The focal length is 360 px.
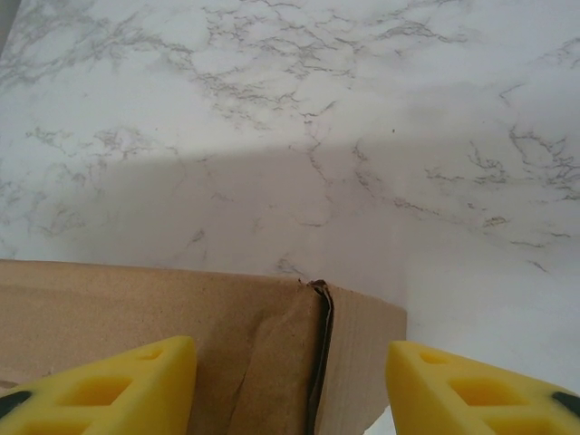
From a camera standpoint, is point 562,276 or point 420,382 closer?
point 420,382

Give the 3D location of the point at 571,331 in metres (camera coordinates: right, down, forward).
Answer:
(0.152, 0.060, 0.191)

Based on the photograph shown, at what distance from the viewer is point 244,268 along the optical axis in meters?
0.282

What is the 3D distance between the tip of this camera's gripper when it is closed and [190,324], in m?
0.029

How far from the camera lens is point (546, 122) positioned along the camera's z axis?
8.65 inches

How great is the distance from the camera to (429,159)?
244 mm

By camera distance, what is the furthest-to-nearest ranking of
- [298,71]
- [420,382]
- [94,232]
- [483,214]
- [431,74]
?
[94,232] > [298,71] > [431,74] > [483,214] > [420,382]

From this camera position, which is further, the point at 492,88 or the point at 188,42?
the point at 188,42

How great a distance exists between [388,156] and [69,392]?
235 millimetres

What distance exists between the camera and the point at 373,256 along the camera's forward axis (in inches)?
9.59

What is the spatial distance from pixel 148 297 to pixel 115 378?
40mm

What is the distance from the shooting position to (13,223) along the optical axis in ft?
1.409

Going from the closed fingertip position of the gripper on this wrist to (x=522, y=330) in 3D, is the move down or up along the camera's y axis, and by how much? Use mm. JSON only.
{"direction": "down", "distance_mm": 26}

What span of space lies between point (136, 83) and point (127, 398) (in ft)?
1.332

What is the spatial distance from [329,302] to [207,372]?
0.036 m

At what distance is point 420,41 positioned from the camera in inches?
10.51

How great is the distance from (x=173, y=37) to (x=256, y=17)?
0.344ft

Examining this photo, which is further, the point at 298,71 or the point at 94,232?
the point at 94,232

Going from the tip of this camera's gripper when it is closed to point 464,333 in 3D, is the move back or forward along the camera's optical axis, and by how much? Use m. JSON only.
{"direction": "forward", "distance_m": 0.118}

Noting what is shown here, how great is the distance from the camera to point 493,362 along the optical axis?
20.2 cm

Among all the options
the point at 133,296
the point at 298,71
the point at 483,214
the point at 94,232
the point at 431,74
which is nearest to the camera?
the point at 133,296

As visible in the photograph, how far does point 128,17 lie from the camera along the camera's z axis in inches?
17.08

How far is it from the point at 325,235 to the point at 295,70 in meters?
0.151

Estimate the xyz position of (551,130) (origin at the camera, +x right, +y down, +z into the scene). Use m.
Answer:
(0.161, -0.055, 0.217)

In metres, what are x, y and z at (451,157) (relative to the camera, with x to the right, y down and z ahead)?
(0.109, -0.042, 0.238)

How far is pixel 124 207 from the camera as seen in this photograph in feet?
1.166

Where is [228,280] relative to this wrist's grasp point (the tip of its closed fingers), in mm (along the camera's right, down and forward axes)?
(-17, -19, 5)
